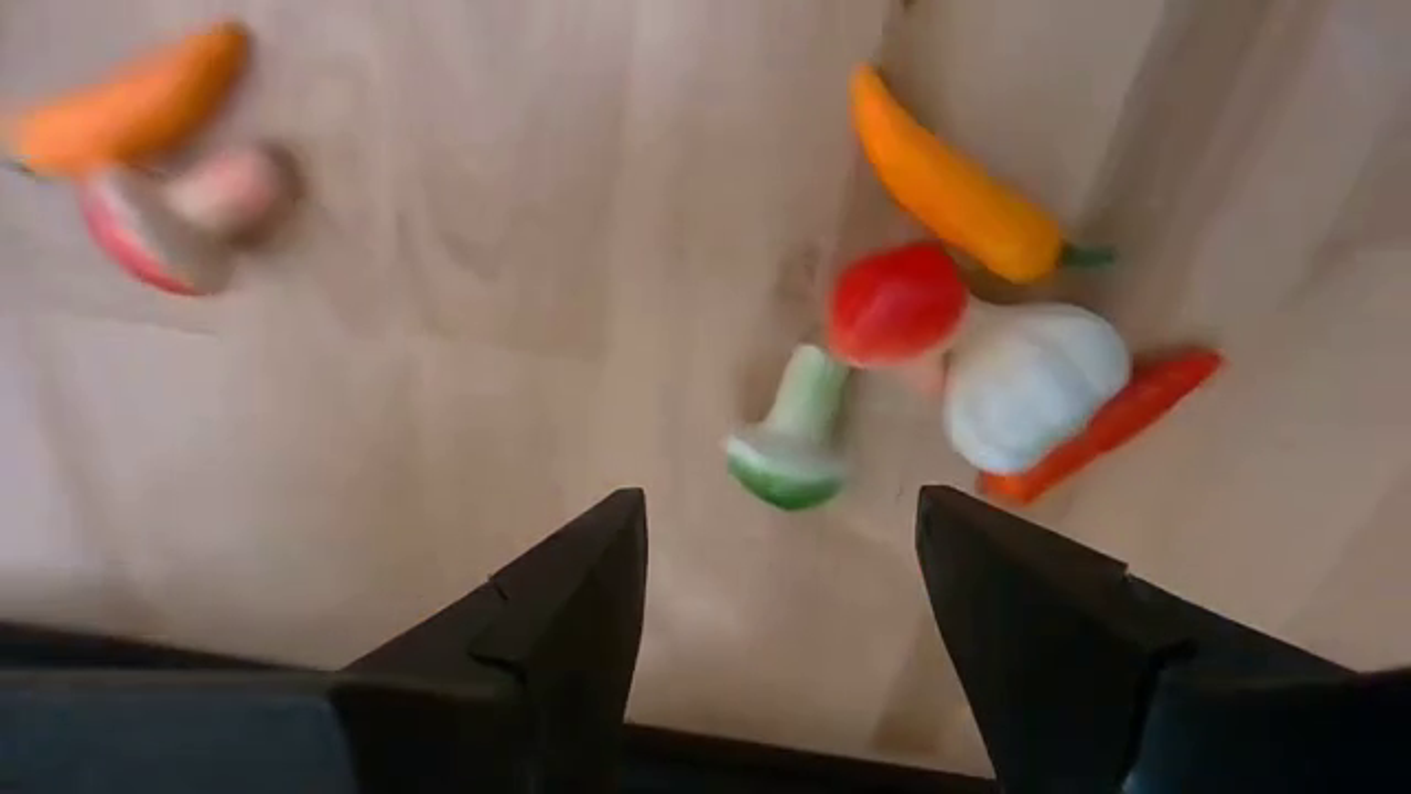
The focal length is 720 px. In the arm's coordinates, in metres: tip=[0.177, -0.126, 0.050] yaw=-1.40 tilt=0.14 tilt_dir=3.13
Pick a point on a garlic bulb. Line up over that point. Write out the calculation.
Garlic bulb: pixel (1032, 380)
Spot straight below the gripper: (763, 361)
Error right in the image ≈ 0.048 m
Error up in the image ≈ 0.010 m, ignoring height (the point only appears below the landing spot because of the viewpoint)
Image right, in the arm's axes = (cos(yaw), sin(yaw)) = (cos(-1.40), sin(-1.40)) = (0.170, -0.985)
Image up, in the arm's axes = (-sin(yaw), cos(yaw)) = (0.985, 0.170)
Move = error right · image right + error up · image up = 0.048 · (0.170, -0.985) + 0.010 · (0.985, 0.170) = (0.018, -0.046) m
New position = tip + move = (0.177, -0.126) + (0.018, -0.046) = (0.195, -0.172) m
Length of the move = √(0.018² + (-0.046)²) = 0.049 m
Lined up before the move (within 0.02 m)? 0.049 ≥ 0.02, so no
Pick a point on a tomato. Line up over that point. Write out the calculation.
Tomato: pixel (896, 303)
Spot straight below the gripper: (763, 361)
Error right in the image ≈ 0.023 m
Error up in the image ≈ 0.022 m
Image right, in the arm's axes = (cos(yaw), sin(yaw)) = (cos(-1.40), sin(-1.40)) = (0.170, -0.985)
Image up, in the arm's axes = (-sin(yaw), cos(yaw)) = (0.985, 0.170)
Move = error right · image right + error up · image up = 0.023 · (0.170, -0.985) + 0.022 · (0.985, 0.170) = (0.026, -0.019) m
New position = tip + move = (0.177, -0.126) + (0.026, -0.019) = (0.203, -0.145) m
Length of the move = √(0.026² + (-0.019)²) = 0.032 m
Lined up before the move (within 0.02 m)? 0.032 ≥ 0.02, so no
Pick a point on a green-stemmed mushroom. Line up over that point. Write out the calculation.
Green-stemmed mushroom: pixel (796, 442)
Spot straight below the gripper: (763, 361)
Error right in the image ≈ 0.007 m
Error up in the image ≈ -0.011 m
Image right, in the arm's axes = (cos(yaw), sin(yaw)) = (cos(-1.40), sin(-1.40)) = (0.170, -0.985)
Image up, in the arm's axes = (-sin(yaw), cos(yaw)) = (0.985, 0.170)
Move = error right · image right + error up · image up = 0.007 · (0.170, -0.985) + (-0.011) · (0.985, 0.170) = (-0.010, -0.009) m
New position = tip + move = (0.177, -0.126) + (-0.010, -0.009) = (0.167, -0.135) m
Length of the move = √((-0.010)² + (-0.009)²) = 0.013 m
Lined up before the move (within 0.02 m)? 0.013 < 0.02, so yes
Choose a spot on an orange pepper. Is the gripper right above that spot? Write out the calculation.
Orange pepper: pixel (951, 197)
Spot straight below the gripper: (763, 361)
Error right in the image ≈ 0.033 m
Error up in the image ≈ 0.040 m
Image right, in the arm's axes = (cos(yaw), sin(yaw)) = (cos(-1.40), sin(-1.40)) = (0.170, -0.985)
Image up, in the arm's axes = (-sin(yaw), cos(yaw)) = (0.985, 0.170)
Move = error right · image right + error up · image up = 0.033 · (0.170, -0.985) + 0.040 · (0.985, 0.170) = (0.045, -0.026) m
New position = tip + move = (0.177, -0.126) + (0.045, -0.026) = (0.222, -0.152) m
Length of the move = √(0.045² + (-0.026)²) = 0.052 m
Lined up (within 0.02 m)? 0.052 ≥ 0.02, so no
